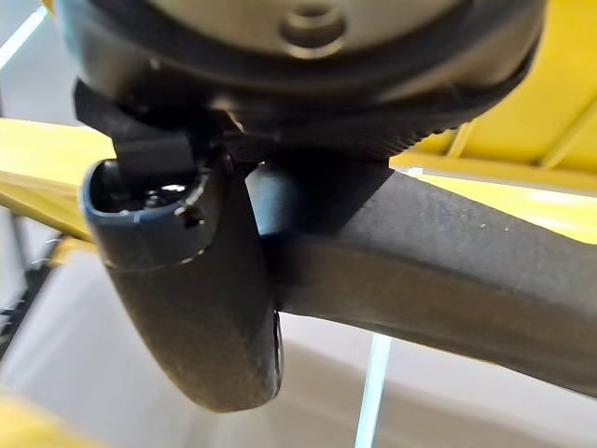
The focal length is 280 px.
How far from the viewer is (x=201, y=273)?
62 millimetres

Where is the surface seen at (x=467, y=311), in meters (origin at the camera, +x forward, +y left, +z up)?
(0.082, -0.050, -0.023)

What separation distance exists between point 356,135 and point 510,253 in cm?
5.8

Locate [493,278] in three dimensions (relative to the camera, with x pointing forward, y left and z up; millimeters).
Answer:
(78, -54, -13)

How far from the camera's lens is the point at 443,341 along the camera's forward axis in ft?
0.299

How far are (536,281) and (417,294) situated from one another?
32mm

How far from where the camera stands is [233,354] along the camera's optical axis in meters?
0.080

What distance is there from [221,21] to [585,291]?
0.365 ft

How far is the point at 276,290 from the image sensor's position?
3.49 inches

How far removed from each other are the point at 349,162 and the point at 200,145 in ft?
0.153

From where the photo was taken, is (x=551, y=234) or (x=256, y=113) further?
(x=551, y=234)

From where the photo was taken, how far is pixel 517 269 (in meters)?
0.079

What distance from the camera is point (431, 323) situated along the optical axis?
8.7 cm

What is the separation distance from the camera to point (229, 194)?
63 millimetres

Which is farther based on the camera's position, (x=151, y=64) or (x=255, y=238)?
(x=255, y=238)

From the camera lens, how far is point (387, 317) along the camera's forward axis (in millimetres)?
90

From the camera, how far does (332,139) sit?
64 millimetres

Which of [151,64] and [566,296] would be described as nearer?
[151,64]

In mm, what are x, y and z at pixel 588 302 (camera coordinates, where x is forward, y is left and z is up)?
(78, -81, -20)

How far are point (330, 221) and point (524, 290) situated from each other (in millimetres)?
56

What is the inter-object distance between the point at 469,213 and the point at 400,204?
0.021 meters
